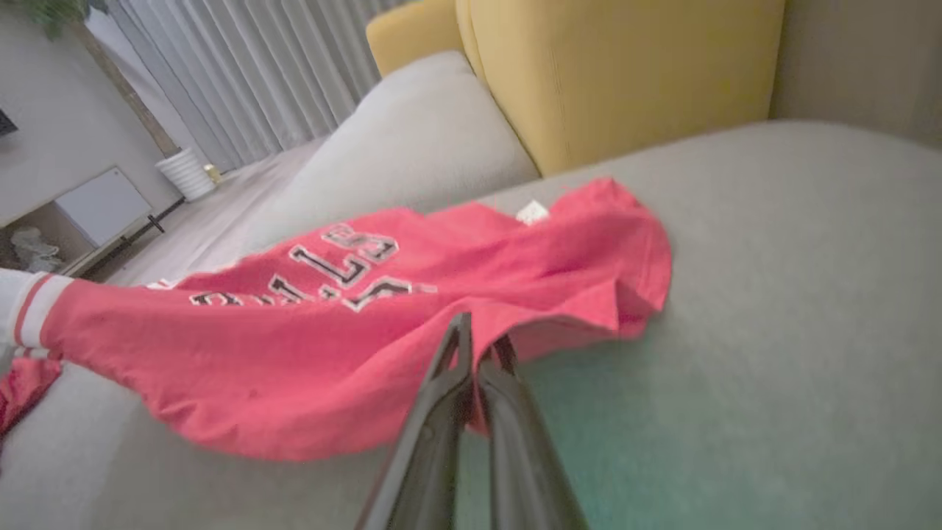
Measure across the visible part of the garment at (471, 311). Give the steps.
Physical size: about 31.8 cm
Edges: (112, 379), (670, 274)
Size in the image = sqrt((670 - 112)^2 + (379 - 274)^2) = 568 px
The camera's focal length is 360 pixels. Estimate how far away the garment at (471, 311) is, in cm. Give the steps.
Depth = focal length * physical size / size in the image = 360 * 31.8 / 568 = 20.2 cm
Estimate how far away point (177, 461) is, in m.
0.226
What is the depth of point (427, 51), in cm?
239.6
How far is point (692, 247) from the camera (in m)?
0.236
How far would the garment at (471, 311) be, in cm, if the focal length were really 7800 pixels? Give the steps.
Depth = focal length * physical size / size in the image = 7800 * 31.8 / 568 = 436.7 cm
